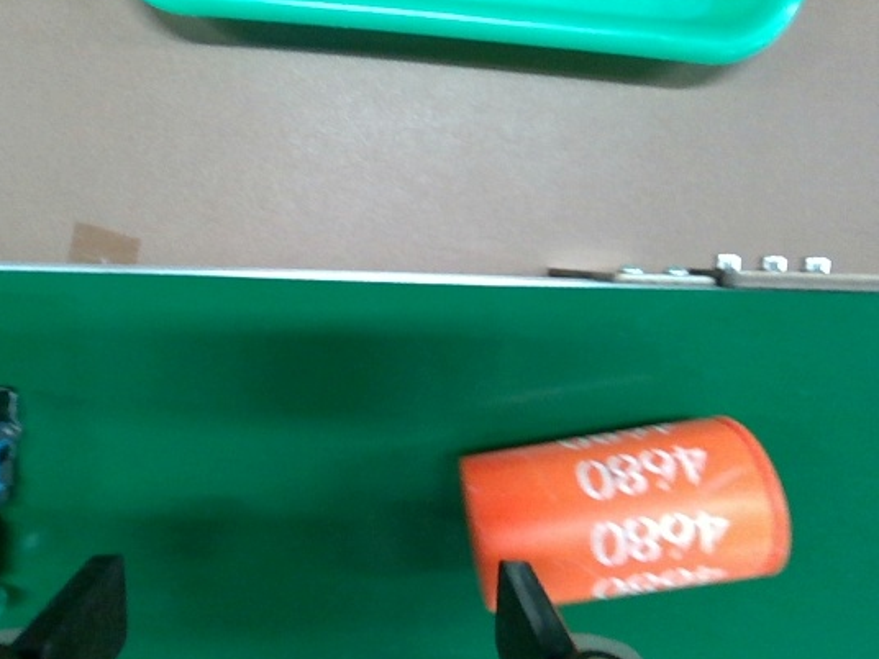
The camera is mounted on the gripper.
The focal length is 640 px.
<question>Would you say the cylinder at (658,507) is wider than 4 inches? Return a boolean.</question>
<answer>false</answer>
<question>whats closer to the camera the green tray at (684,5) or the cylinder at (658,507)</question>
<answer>cylinder</answer>
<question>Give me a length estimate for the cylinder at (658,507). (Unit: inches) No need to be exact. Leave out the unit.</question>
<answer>3</answer>
